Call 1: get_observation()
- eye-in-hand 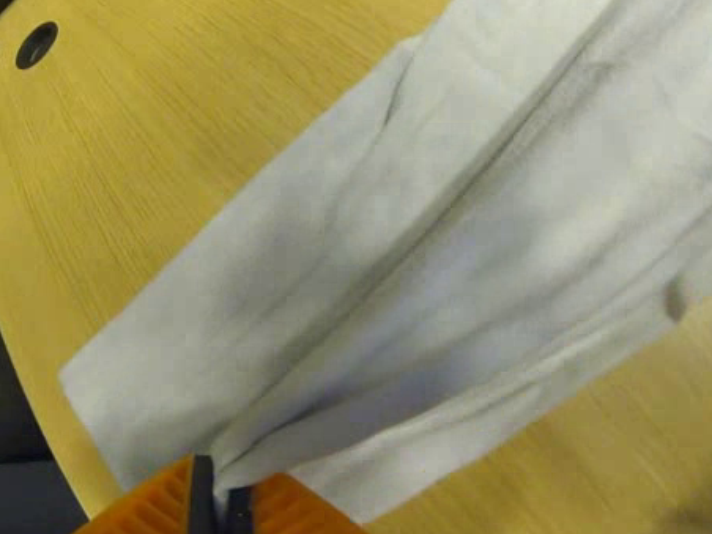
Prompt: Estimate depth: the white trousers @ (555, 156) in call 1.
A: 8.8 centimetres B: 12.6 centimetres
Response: B

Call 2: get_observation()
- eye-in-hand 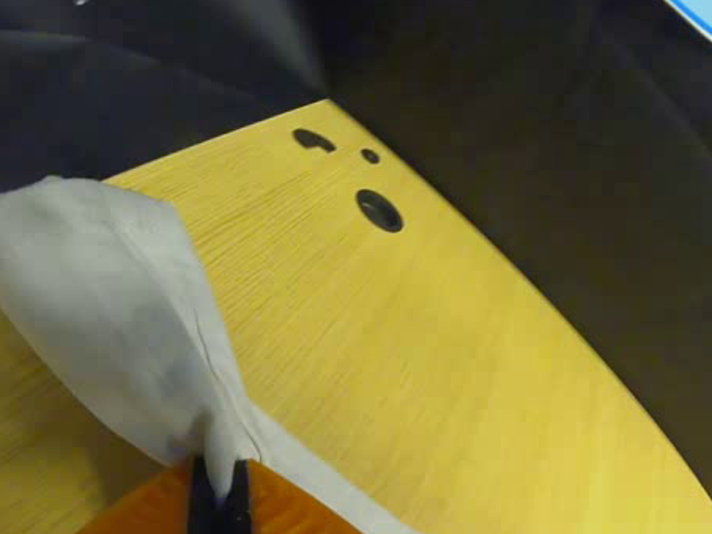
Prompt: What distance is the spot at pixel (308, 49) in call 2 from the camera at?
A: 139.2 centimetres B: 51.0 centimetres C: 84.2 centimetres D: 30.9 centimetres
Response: B

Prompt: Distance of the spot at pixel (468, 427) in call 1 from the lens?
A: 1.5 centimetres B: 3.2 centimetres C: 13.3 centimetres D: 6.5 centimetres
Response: C

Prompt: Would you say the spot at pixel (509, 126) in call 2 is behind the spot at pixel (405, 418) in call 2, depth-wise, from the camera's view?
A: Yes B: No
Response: A

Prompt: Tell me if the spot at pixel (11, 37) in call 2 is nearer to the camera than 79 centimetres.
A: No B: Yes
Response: B

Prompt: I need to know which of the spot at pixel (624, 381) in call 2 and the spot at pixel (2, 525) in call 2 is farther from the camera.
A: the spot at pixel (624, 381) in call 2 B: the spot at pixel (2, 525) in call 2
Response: A

